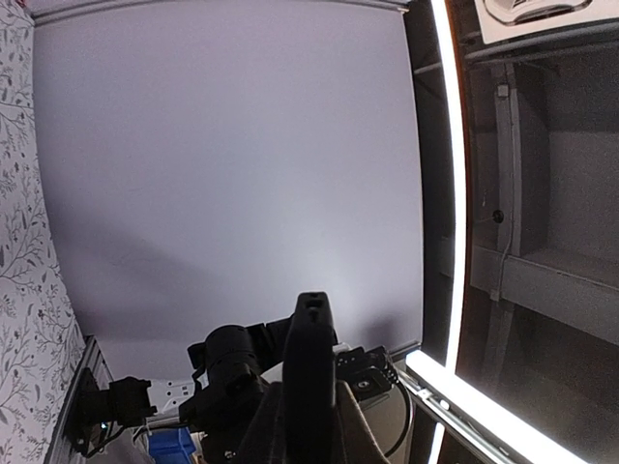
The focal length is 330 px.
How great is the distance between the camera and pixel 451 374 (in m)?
0.690

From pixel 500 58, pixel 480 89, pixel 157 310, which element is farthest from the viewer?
pixel 480 89

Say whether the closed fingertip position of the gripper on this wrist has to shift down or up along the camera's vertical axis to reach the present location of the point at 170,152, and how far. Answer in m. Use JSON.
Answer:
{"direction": "up", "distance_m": 0.209}

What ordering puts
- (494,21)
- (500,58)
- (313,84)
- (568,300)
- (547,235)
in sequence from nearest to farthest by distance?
(313,84)
(494,21)
(568,300)
(500,58)
(547,235)

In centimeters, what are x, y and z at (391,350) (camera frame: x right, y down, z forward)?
(26.6, 38.6, 96.6)

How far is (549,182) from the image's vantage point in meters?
2.130

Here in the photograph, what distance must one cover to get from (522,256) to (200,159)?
2.363 metres

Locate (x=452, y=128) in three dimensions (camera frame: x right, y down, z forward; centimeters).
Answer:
(97.3, -66.6, 199.6)

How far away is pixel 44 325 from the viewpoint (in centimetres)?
41.5

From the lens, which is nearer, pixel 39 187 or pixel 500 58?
pixel 39 187

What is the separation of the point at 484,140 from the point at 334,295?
2.386m

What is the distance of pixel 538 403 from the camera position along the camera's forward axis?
230.5 centimetres

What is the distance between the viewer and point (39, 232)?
0.468 m

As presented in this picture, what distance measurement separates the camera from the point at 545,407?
7.288ft

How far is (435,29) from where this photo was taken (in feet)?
6.101

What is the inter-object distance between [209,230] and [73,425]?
48.5cm

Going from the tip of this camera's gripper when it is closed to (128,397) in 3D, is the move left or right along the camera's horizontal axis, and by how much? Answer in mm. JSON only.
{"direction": "left", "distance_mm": 306}

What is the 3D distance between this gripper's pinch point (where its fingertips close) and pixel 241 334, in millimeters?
223

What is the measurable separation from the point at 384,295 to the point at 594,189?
6.907 feet

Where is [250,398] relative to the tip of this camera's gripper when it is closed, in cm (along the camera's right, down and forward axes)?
(-3.7, 5.8, 9.7)

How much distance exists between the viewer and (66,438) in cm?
34.8

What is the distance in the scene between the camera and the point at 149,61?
58.2cm

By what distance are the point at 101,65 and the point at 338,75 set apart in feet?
1.806

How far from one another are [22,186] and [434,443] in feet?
11.465

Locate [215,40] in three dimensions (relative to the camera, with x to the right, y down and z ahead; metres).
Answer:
(-0.200, -0.410, 0.624)

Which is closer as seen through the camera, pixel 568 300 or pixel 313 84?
pixel 313 84

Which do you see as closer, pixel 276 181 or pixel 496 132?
pixel 276 181
